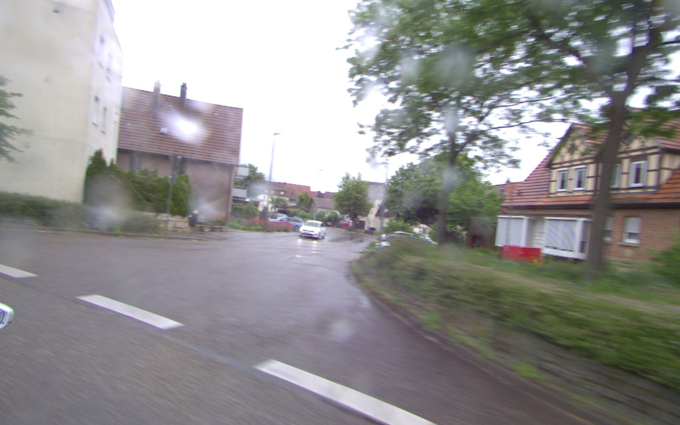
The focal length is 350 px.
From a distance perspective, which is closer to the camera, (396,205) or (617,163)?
(617,163)

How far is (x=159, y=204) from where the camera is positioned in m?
17.4

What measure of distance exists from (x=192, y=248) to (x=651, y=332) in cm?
1166

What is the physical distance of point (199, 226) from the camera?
83.9ft

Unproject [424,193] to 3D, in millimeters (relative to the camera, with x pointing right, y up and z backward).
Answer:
(9556, 3113, -40025)

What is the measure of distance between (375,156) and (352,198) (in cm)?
5258

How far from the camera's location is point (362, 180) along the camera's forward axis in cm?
6601

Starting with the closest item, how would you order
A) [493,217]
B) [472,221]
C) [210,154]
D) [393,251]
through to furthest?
1. [393,251]
2. [210,154]
3. [493,217]
4. [472,221]

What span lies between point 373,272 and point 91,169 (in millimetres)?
14435

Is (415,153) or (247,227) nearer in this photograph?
(415,153)

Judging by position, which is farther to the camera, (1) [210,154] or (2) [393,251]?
(1) [210,154]

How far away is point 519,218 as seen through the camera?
991 inches

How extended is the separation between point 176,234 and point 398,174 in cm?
4770

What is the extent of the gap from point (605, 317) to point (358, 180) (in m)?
63.3

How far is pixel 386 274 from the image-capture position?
7902mm

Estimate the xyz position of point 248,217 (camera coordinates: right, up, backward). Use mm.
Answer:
(-9805, 421, -36778)

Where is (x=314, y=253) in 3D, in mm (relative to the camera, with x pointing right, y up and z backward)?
(-1359, -1514, -17564)

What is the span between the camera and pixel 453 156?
11425 mm

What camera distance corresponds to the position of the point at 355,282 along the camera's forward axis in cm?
948

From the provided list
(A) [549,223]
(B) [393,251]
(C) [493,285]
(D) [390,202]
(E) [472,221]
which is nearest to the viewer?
(C) [493,285]

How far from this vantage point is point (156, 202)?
56.8ft

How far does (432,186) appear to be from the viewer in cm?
3963

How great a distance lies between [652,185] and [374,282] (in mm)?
17761
